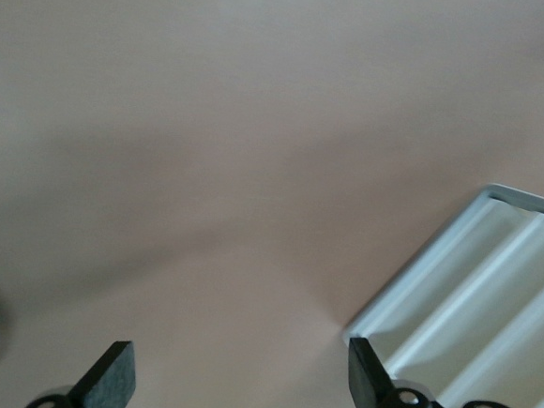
Depth comparison between the spot at pixel (225, 29) and the drawer fronts at pixel (470, 329): which is farther?
=> drawer fronts at pixel (470, 329)
